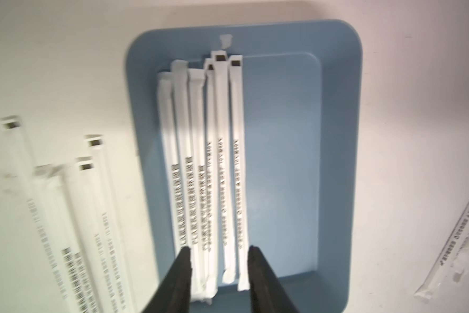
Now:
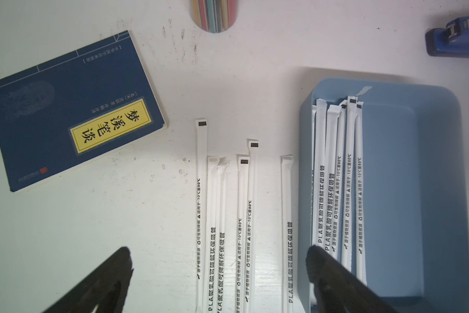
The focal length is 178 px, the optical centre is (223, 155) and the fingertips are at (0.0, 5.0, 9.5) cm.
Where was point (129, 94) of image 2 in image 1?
out of view
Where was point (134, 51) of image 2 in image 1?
out of view
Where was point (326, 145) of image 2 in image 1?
[191, 129]
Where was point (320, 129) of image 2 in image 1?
[180, 107]
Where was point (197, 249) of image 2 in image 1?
[54, 272]
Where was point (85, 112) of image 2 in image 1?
out of view
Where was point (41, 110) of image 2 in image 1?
out of view
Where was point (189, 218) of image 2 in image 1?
[34, 243]
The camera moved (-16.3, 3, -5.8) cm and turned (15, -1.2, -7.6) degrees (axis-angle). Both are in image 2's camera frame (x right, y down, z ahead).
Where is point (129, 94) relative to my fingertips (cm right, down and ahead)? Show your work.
Match in image 1: out of view, so can't triangulate
Depth ≈ 22.0 cm
Right of the camera ≈ -11.6 cm
Down from the camera ≈ -7.0 cm
From the fingertips = (right, down, depth) - fingertips = (-11.6, -7.0, 22.0) - (0.0, 5.0, 9.5) = (-11.6, -12.0, 12.5) cm
Is that point where the fingertips would close? no
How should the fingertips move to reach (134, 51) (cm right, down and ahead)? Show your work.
Match in image 1: out of view, so can't triangulate
Depth ≈ 22.6 cm
Right of the camera ≈ -11.3 cm
Down from the camera ≈ -12.3 cm
From the fingertips = (right, down, depth) - fingertips = (-11.3, -12.3, 22.6) - (0.0, 5.0, 9.5) = (-11.3, -17.3, 13.1) cm
Is that point where the fingertips would close? no
